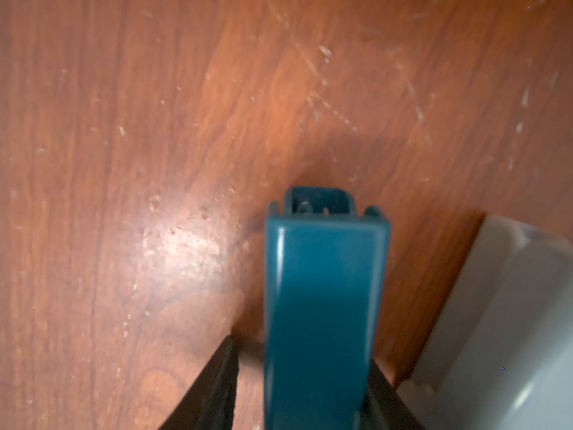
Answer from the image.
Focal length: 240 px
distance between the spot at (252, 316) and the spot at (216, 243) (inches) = 1.2
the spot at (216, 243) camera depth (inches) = 3.4
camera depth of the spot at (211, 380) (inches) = 2.8
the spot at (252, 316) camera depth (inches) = 3.7
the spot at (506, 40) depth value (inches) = 2.8
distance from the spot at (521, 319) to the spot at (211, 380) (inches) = 3.5
